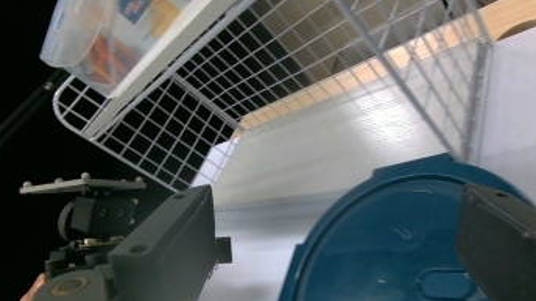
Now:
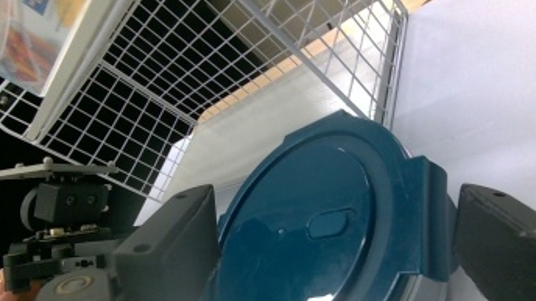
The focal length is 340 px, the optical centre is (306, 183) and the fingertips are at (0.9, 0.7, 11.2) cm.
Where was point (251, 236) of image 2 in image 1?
[341, 278]
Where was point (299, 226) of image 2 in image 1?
[407, 280]
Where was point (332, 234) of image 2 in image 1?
[454, 298]
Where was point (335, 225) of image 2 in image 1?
[457, 288]
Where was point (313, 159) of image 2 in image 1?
[416, 204]
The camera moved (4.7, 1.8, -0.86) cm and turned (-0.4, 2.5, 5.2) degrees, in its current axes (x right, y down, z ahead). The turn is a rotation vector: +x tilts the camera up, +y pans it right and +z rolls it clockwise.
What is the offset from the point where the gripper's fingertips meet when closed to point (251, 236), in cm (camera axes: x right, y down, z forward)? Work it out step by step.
In image 1: (341, 278)
Lens distortion: small
With the camera's turn undone = (341, 278) rotated by (0.4, -2.5, -5.2) degrees = (334, 272)
Parallax in x = 334 − 251 = 83 px
Pixels from centre = 334 − 306 = 28 px
Depth = (focal length × move right − pixels from centre × move ahead) ÷ parallax = (340 × 4.7 − 28 × (-0.86)) ÷ 83 = (1598 − (-24.08)) ÷ 83 = 1622.08 ÷ 83 = 19.5 cm
Right of the camera = (x − centre x) × depth ÷ focal length = (251 − 306) × 19.5 ÷ 340 = -3.2 cm
Down from the camera = (y − centre y) × depth ÷ focal length = (236 − 183) × 19.5 ÷ 340 = 3.0 cm
From the fingertips = (right, down, depth) − fingertips = (-3.2, 3.0, 19.5) − (0.9, 0.7, 11.2) = (-4.1, 2.3, 8.3) cm
Between the fingers? no
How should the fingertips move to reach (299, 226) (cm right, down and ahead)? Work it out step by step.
In image 1: (407, 280)
Lens distortion: small
With the camera's turn undone = (407, 280) rotated by (0.4, -2.5, -5.2) degrees = (399, 268)
Parallax in x = 399 − 299 = 100 px
Pixels from centre = 399 − 306 = 93 px
Depth = (focal length × move right − pixels from centre × move ahead) ÷ parallax = (340 × 4.7 − 93 × (-0.86)) ÷ 100 = (1598 − (-79.98)) ÷ 100 = 1677.98 ÷ 100 = 16.8 cm
Right of the camera = (x − centre x) × depth ÷ focal length = (299 − 306) × 16.8 ÷ 340 = -0.3 cm
Down from the camera = (y − centre y) × depth ÷ focal length = (226 − 183) × 16.8 ÷ 340 = 2.1 cm
From the fingertips = (right, down, depth) − fingertips = (-0.3, 2.1, 16.8) − (0.9, 0.7, 11.2) = (-1.2, 1.4, 5.6) cm
Between the fingers? no
